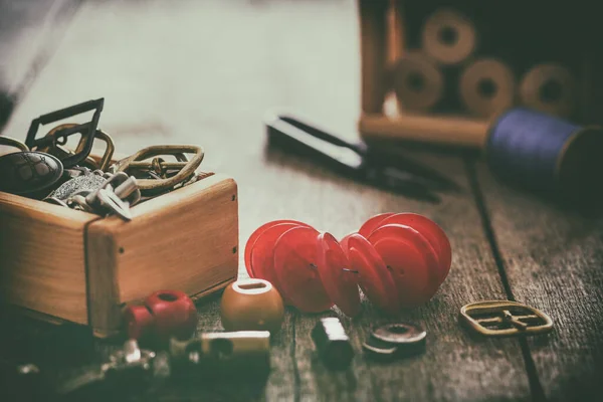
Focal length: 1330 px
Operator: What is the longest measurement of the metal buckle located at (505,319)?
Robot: 3.0cm.
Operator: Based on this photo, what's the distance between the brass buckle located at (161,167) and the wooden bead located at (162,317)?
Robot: 6.2cm.
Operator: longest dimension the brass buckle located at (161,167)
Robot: 3.1cm.
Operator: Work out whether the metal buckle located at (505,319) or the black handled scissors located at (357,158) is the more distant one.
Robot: The black handled scissors.
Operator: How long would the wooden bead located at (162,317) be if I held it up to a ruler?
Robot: 2.2cm.
